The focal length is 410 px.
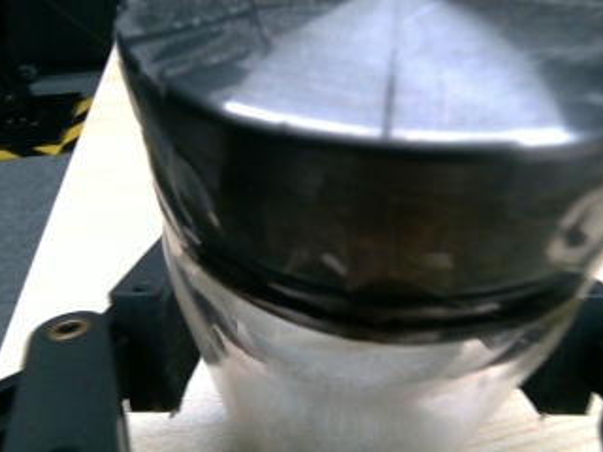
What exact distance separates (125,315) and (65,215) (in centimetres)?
17.7

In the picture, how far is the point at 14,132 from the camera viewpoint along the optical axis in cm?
136.4

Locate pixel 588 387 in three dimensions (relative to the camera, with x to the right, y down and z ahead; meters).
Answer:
(0.054, 0.030, 0.076)

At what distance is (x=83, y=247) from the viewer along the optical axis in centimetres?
20.7

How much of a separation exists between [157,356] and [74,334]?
15mm

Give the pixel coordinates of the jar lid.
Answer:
(396, 78)

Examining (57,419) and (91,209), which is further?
(91,209)

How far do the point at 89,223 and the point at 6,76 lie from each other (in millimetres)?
1506

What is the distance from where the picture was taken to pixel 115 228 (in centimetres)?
21.4

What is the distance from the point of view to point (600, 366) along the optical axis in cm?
7.3

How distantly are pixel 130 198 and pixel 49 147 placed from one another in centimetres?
134.6

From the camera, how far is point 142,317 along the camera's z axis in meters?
0.074

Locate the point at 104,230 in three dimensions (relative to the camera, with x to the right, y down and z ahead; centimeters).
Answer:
(-10.3, 0.2, 21.4)

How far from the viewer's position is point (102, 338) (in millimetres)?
66

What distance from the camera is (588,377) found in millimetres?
76

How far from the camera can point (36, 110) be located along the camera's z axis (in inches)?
56.82
